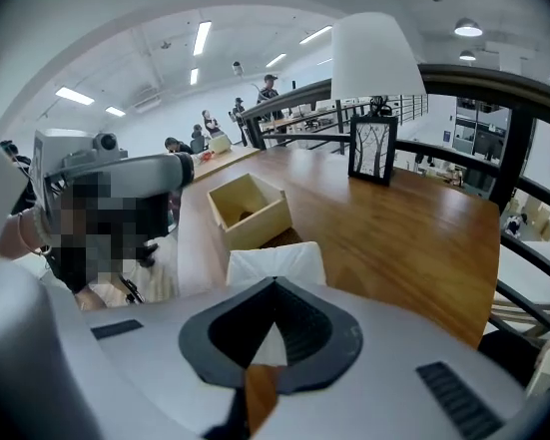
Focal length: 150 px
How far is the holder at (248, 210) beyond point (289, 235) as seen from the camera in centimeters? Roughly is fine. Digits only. 9
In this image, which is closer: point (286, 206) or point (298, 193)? point (286, 206)
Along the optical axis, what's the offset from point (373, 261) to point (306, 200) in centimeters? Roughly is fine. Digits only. 15
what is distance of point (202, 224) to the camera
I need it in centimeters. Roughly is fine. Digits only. 37
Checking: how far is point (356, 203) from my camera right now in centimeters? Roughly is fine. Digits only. 27
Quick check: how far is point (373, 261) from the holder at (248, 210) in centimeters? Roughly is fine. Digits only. 28
